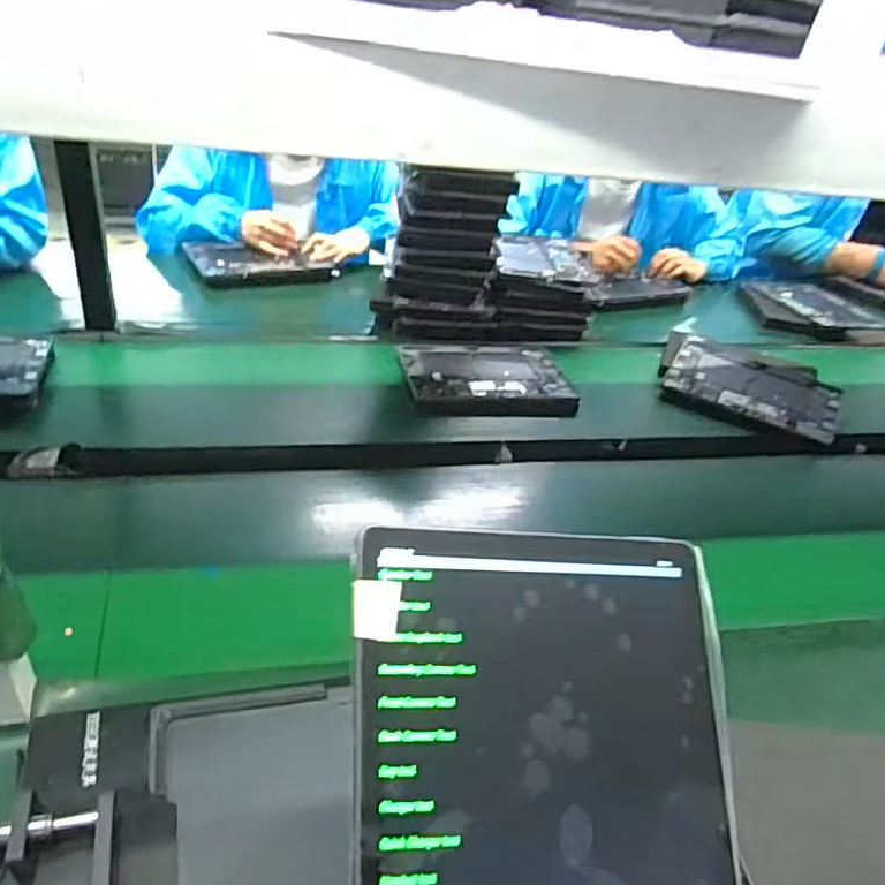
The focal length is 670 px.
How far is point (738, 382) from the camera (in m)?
1.050
